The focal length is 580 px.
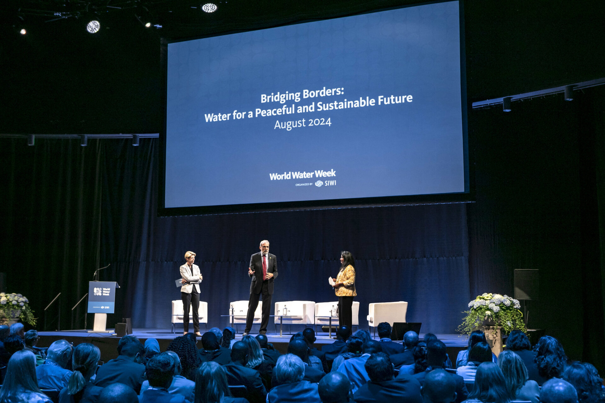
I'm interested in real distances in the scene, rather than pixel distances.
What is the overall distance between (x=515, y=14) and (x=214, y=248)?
6.94 metres

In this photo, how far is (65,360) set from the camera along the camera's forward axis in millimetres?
4020

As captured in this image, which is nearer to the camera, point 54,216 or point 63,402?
point 63,402

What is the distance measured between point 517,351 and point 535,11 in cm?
548

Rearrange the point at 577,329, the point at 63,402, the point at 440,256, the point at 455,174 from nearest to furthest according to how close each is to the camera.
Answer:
the point at 63,402 < the point at 455,174 < the point at 577,329 < the point at 440,256

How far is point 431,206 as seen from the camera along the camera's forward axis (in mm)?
10461

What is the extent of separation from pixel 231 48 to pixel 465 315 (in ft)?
19.2

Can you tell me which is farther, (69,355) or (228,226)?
(228,226)

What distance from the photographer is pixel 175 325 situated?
36.4 ft

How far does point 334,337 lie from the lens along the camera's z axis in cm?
902

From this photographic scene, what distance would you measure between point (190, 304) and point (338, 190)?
9.39ft

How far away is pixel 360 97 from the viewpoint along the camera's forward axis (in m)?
7.53

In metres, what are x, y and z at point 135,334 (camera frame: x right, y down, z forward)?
(-2.68, 2.14, 9.31)

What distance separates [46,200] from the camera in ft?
36.8

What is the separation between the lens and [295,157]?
7.68 metres

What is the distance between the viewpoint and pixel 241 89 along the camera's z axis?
26.7ft

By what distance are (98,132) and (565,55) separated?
7.38 metres

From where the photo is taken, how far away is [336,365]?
3.95m

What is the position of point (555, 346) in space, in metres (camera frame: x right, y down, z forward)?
(1.56, 0.89, 3.58)

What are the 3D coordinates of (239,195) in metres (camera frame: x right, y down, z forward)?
(-0.85, -0.08, 7.90)

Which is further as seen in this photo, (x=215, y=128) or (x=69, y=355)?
(x=215, y=128)

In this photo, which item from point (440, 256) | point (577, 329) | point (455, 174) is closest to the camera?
point (455, 174)

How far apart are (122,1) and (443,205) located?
6420 mm
